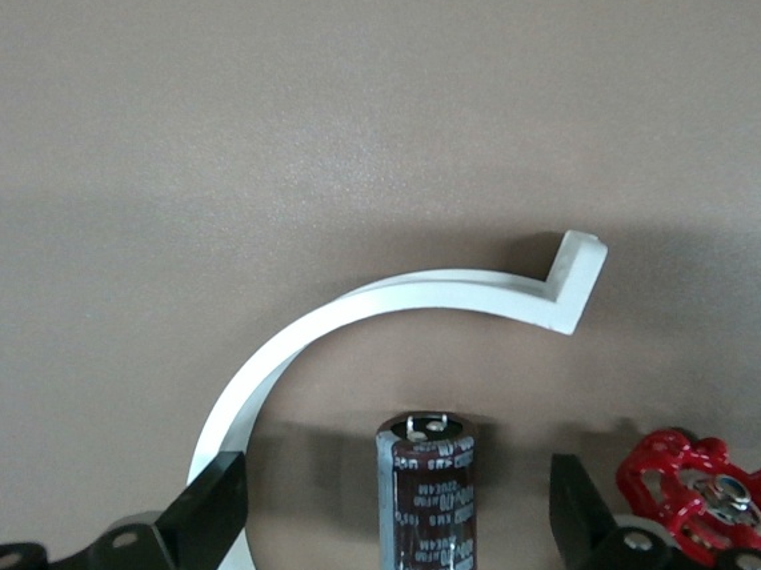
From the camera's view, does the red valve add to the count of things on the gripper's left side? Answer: No.
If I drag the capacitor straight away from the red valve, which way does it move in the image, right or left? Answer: Left.
